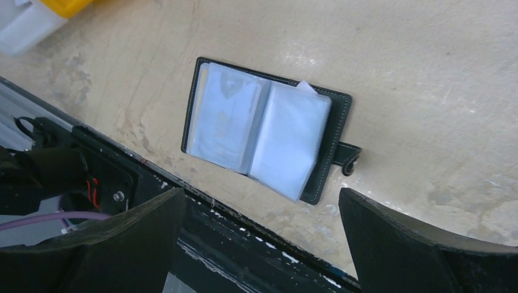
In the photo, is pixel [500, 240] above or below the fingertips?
Below

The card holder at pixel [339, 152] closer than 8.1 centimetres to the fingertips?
No

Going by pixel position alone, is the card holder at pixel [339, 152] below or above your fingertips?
Above

